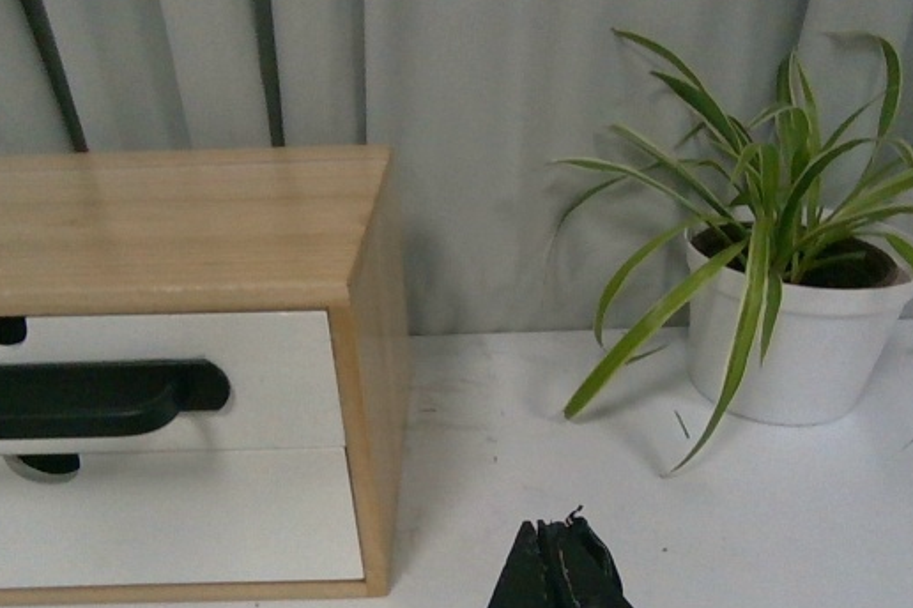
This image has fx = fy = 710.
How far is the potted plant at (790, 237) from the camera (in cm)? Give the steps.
Actual size ≈ 28.5 cm
Endpoints: (788, 423), (793, 52)
Apparent size = √((793 − 788)² + (423 − 52)²) = 371 px
Distance from the camera = focal length × actual size ÷ apparent size = 710 × 28.5 ÷ 371 = 54.5 cm
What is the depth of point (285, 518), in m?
0.384
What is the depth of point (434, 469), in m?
0.523
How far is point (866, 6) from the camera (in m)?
0.509
